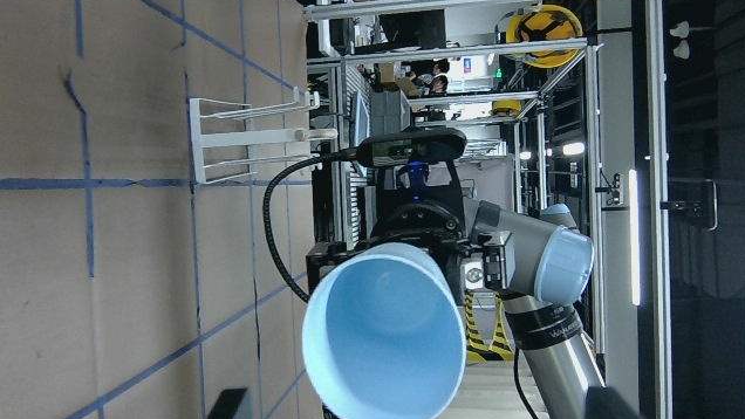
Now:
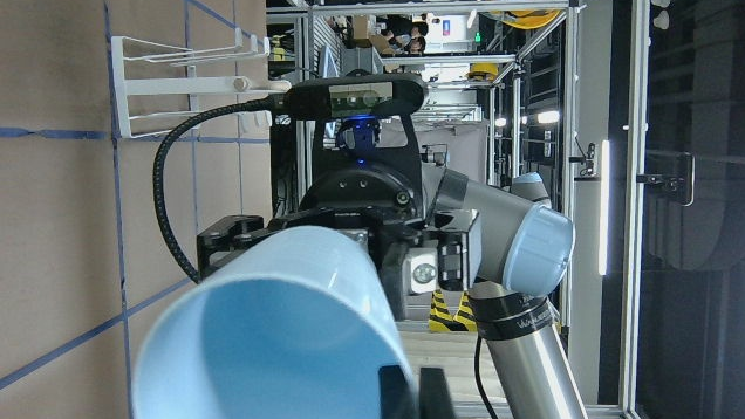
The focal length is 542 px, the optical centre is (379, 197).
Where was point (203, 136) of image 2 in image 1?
[258, 180]
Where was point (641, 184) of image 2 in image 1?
[665, 211]
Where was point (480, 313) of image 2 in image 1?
[516, 325]
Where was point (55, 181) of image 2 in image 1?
[150, 223]
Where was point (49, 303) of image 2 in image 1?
[146, 327]
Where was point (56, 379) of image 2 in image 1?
[151, 394]
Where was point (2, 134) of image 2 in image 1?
[115, 184]
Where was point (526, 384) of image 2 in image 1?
[562, 389]
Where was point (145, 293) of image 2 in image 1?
[215, 321]
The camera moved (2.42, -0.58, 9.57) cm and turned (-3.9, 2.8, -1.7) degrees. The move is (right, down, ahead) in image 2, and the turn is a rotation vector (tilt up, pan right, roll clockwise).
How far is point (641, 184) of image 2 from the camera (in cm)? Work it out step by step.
Same point in image 1: (665, 211)
Lens distortion: small
With the camera's turn undone = (665, 211) rotated by (3.9, -2.8, 1.7) degrees = (632, 182)
Disparity in x = 632 - 641 = -9 px, too small to triangulate
Depth ≈ 133.2 cm
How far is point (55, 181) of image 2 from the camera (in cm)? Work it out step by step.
Same point in image 1: (150, 223)
Lens distortion: small
With the camera's turn undone = (150, 223) rotated by (3.9, -2.8, 1.7) degrees = (118, 179)
Disparity in x = 118 - 55 = 63 px
Pixels from centre = 118 - 379 = -261 px
Depth = (focal length · move right - pixels from centre · move ahead) / disparity = (542 · 2.42 - (-261) · 9.57) / 63 = (1311.64 - (-2497.77)) / 63 = 3809.41 / 63 = 60.5 cm
